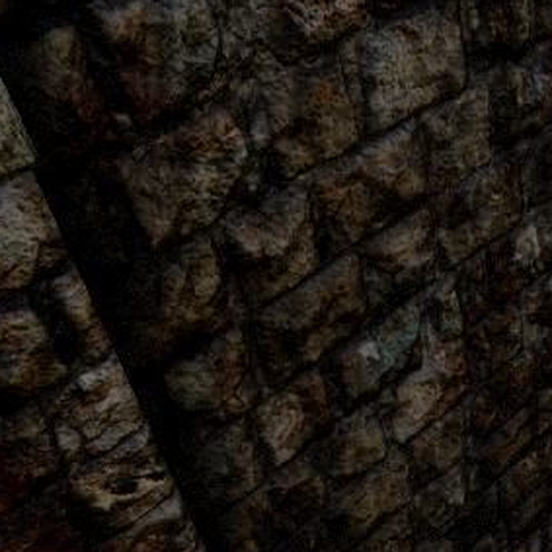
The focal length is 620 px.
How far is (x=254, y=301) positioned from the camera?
8.92 ft

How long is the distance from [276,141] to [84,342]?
3.71 ft

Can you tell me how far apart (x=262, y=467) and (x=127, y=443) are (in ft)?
3.97

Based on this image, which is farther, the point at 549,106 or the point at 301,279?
the point at 549,106

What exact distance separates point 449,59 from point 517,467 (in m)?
3.09

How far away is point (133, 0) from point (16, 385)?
49.4 inches

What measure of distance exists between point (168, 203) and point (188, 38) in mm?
597

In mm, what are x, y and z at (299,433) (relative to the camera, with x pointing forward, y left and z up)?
(3222, -94, -775)

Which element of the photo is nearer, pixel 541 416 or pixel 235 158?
pixel 235 158

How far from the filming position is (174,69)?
2.10 metres

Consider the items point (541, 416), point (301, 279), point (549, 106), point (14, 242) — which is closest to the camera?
point (14, 242)

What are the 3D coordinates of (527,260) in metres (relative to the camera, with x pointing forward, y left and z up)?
(3.87, -1.43, 0.11)

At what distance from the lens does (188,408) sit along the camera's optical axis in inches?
107

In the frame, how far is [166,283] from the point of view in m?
2.41

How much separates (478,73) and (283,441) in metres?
2.00

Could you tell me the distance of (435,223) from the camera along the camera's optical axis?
3249mm

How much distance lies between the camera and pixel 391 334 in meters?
3.36

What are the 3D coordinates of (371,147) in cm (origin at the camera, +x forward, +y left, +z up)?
(279, -40, 58)

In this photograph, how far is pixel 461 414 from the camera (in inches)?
160

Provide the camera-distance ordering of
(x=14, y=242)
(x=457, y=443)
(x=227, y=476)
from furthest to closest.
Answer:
(x=457, y=443) → (x=227, y=476) → (x=14, y=242)

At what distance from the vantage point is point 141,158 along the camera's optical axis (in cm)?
215

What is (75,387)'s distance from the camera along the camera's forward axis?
6.14 feet

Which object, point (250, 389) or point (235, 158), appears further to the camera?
point (250, 389)
